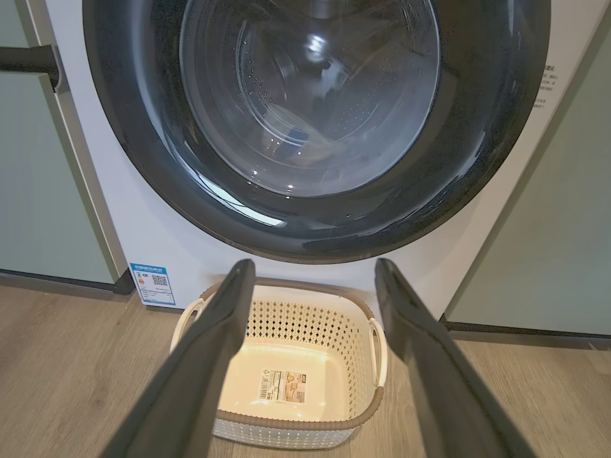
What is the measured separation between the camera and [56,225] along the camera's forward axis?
1.684 feet

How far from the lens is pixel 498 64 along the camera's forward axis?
0.282 metres

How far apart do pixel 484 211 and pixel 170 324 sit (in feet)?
1.998

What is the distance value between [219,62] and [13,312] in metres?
0.684

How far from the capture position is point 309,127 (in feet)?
1.300

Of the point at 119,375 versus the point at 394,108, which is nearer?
the point at 394,108

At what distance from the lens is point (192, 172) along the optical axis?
1.322 feet

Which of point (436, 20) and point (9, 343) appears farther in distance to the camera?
point (9, 343)

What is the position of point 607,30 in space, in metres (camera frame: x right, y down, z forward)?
(0.302, -0.199, 0.278)

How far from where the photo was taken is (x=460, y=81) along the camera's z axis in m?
0.301

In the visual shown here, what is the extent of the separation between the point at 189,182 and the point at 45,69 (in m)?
0.216

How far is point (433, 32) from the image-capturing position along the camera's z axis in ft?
0.945

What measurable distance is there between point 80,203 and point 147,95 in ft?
0.785

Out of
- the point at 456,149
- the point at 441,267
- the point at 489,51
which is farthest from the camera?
the point at 441,267

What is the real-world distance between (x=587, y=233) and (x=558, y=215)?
6.8 centimetres

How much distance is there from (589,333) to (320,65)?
2.365ft

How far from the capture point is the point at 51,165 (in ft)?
1.446

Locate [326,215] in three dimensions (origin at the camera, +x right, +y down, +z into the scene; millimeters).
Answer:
(30, -17, 429)

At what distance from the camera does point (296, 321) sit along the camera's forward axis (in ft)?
1.907

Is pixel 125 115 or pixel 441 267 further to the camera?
pixel 441 267

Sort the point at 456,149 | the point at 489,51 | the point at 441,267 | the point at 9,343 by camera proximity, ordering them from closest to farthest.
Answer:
the point at 489,51 → the point at 456,149 → the point at 441,267 → the point at 9,343

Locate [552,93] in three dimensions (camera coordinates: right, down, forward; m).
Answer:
(0.271, -0.148, 0.320)

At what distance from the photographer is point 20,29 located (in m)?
0.337
